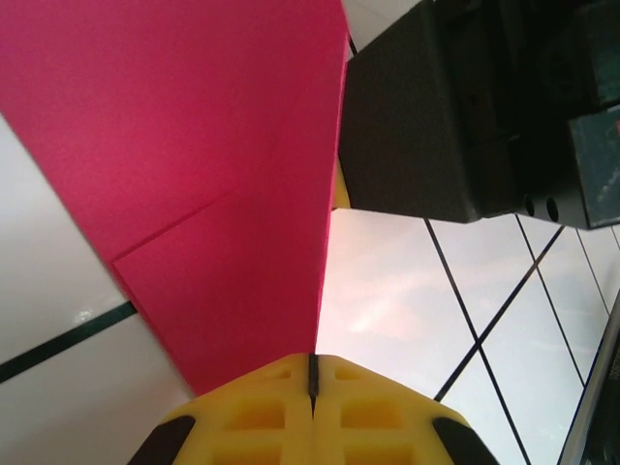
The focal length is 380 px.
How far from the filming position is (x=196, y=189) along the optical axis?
0.120 meters

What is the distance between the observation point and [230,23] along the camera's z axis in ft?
0.443

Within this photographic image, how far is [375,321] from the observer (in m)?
0.159

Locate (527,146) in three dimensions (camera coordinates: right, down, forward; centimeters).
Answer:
(5.5, -2.2, 9.5)

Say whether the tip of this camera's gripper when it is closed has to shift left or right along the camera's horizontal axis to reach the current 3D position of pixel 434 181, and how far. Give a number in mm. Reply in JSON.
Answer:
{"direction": "right", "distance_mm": 32}

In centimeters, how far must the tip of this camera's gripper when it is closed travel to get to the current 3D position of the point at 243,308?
3.5

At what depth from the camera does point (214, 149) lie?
0.125 m

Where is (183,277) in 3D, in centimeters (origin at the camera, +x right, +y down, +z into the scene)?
(-3.7, 1.3, 11.2)

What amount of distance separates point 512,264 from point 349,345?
5.98 inches

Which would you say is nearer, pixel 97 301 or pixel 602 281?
pixel 97 301

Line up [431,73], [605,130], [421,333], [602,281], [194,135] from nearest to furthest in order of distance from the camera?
[605,130]
[431,73]
[194,135]
[421,333]
[602,281]

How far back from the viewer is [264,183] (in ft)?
0.428

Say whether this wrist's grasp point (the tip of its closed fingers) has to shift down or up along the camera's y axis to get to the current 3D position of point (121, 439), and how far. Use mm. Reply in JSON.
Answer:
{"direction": "down", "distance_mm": 18}

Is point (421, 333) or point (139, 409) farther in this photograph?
point (421, 333)

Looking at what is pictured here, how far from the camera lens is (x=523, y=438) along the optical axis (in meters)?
0.210

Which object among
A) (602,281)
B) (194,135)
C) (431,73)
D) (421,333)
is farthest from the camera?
(602,281)

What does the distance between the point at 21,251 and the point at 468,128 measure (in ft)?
0.383

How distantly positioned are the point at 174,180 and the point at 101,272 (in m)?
0.034

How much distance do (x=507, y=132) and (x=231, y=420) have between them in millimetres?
93

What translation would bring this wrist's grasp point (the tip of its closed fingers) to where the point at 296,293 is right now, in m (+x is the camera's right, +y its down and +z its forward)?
(-0.005, -0.015, 0.033)

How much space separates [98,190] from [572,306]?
0.326m

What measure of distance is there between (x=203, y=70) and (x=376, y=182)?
0.230ft

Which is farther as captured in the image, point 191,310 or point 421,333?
point 421,333

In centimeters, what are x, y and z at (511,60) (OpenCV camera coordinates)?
(4.9, -4.2, 9.3)

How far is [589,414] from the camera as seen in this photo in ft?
0.880

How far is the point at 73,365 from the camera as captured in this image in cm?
9.3

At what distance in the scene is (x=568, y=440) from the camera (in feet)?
0.792
